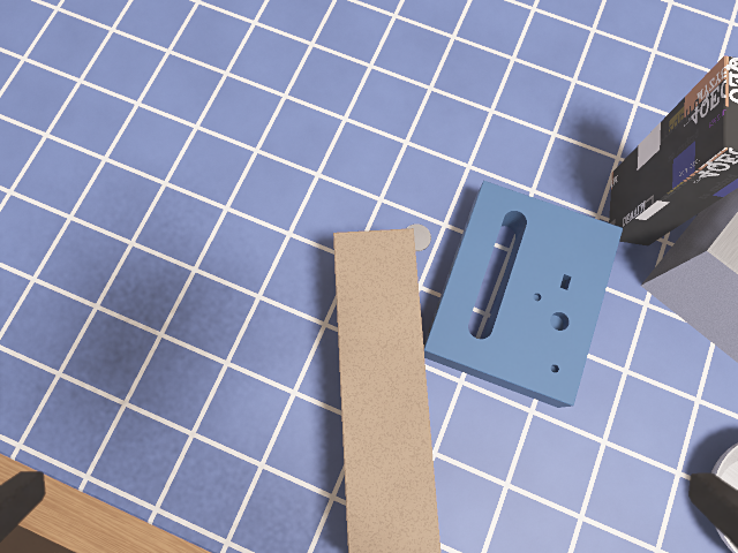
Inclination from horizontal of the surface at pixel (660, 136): 90 degrees
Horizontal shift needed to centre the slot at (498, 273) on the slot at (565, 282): 52 mm
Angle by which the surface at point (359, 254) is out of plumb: 90 degrees
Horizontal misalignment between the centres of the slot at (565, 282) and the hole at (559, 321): 31 mm
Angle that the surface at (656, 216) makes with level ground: 90 degrees
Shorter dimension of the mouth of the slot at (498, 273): 19 mm
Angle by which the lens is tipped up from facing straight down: 15 degrees
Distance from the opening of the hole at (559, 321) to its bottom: 13 mm
